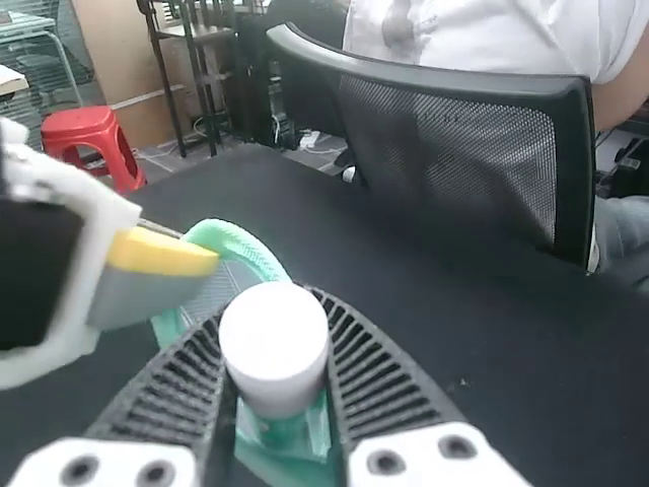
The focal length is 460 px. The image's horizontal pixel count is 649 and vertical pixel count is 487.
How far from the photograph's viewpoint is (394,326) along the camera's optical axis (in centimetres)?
40.7

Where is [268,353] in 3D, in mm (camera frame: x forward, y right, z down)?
(102, -11, 26)

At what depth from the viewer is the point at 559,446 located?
30.8 cm

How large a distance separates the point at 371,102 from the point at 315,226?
6.86 inches

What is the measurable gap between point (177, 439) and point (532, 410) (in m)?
0.318

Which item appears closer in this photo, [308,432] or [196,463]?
[196,463]

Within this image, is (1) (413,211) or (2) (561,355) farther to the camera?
(1) (413,211)

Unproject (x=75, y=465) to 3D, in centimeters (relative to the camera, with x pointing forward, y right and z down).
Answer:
(7.4, -3.9, 3.6)

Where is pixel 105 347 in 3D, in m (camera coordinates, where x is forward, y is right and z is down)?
(0.408, -0.187, 0.097)

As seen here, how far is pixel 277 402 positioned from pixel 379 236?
16.65 inches

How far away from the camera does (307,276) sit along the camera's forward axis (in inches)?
18.52

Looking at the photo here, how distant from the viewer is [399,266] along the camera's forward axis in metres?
0.475

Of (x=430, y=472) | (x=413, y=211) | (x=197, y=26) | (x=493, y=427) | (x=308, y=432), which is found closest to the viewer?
(x=430, y=472)

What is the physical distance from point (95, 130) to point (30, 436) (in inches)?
59.58

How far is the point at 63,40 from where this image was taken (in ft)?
7.094

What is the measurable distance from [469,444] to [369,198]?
517mm

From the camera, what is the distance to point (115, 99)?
90.77 inches

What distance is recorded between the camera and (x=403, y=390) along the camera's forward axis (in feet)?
0.307

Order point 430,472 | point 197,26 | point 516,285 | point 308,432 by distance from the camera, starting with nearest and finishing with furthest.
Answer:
point 430,472
point 308,432
point 516,285
point 197,26

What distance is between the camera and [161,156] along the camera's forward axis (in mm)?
2403

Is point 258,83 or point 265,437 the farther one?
point 258,83

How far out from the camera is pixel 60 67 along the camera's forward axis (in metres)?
2.206

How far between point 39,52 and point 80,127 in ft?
2.684
